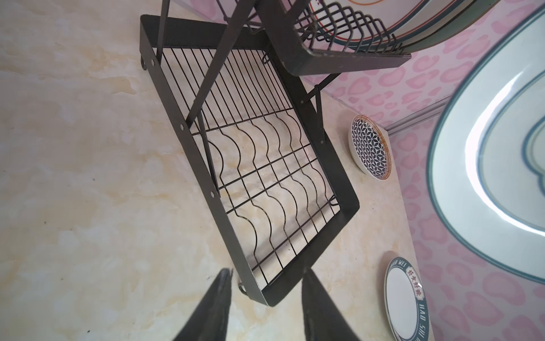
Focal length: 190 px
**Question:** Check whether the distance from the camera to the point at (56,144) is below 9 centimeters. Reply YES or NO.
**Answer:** NO.

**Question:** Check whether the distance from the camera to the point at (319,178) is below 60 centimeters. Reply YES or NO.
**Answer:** YES.

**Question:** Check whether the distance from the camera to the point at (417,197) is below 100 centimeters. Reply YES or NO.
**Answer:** YES.

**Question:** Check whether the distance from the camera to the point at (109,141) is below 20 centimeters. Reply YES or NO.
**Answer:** NO.

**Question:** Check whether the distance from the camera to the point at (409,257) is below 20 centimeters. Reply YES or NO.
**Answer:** NO.

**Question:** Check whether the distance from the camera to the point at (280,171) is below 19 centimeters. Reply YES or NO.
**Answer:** NO.

